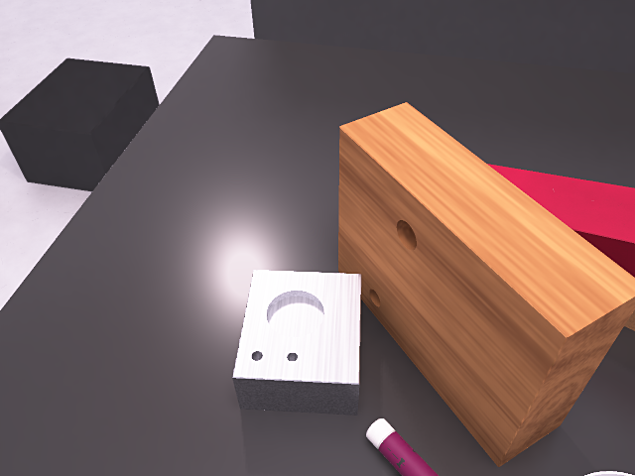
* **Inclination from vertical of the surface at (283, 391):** 0 deg
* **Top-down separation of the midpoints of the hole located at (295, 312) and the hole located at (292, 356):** 0.028 m
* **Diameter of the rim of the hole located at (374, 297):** 0.012 m
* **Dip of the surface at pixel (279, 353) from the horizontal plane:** 0 deg
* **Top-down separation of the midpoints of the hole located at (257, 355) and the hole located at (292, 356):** 0.018 m
